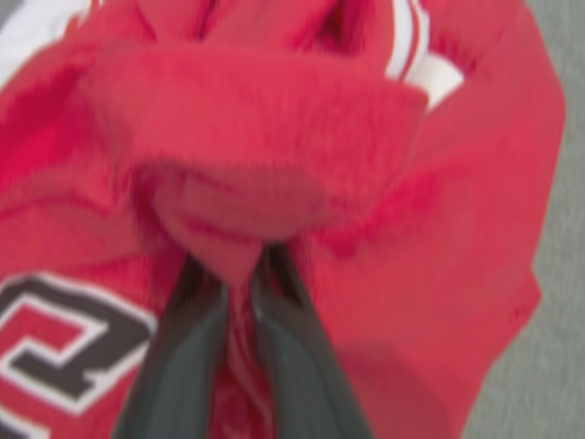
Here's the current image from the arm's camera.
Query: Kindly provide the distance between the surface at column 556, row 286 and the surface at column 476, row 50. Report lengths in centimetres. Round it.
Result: 9 cm.
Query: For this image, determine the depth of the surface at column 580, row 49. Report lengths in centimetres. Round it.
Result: 19 cm.
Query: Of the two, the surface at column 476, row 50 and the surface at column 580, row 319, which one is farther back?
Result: The surface at column 580, row 319.
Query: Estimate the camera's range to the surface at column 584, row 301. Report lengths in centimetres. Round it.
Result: 18 cm.
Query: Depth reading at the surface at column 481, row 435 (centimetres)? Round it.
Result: 18 cm.
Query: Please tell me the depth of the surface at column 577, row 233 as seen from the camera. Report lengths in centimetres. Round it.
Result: 18 cm.
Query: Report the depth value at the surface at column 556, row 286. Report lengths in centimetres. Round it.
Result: 18 cm.
